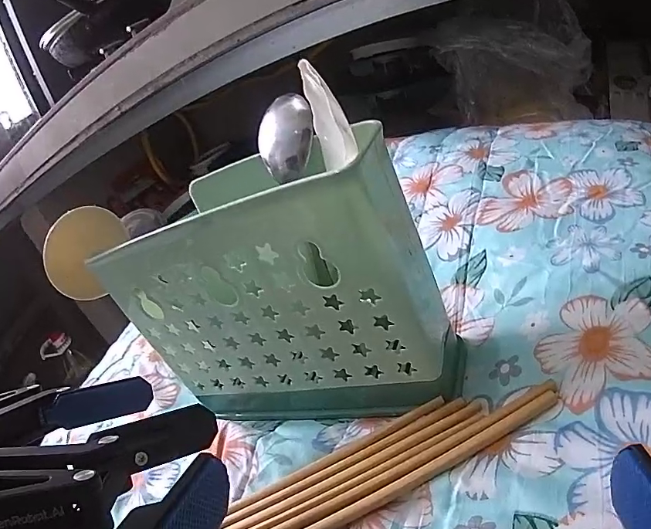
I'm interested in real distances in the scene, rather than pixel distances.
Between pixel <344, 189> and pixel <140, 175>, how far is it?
114.8 cm.
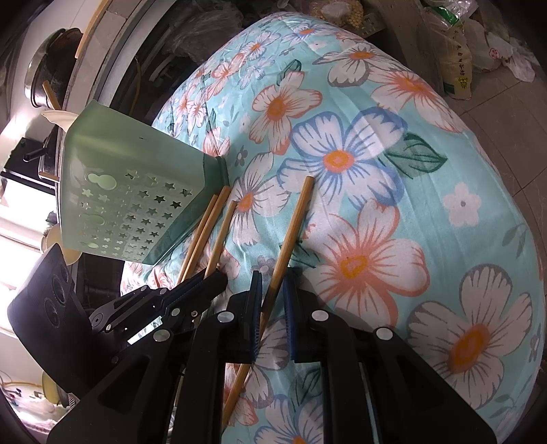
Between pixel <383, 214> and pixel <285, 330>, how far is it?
8.0 cm.
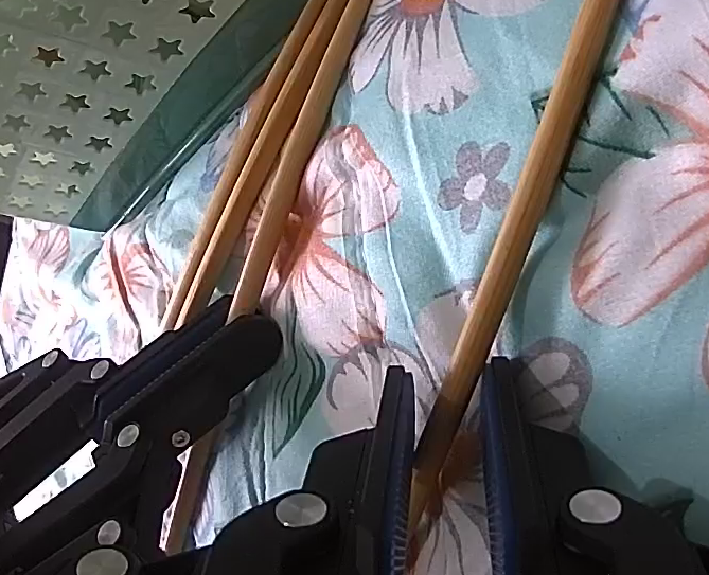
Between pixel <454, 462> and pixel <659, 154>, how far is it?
6.9 cm.
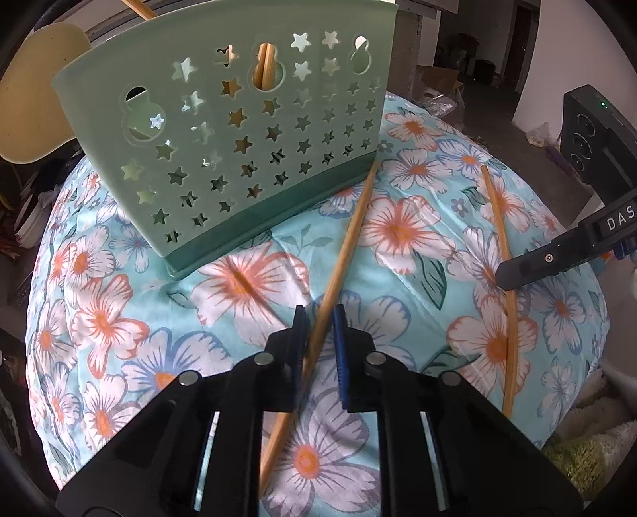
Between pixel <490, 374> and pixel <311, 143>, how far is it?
17.4 cm.
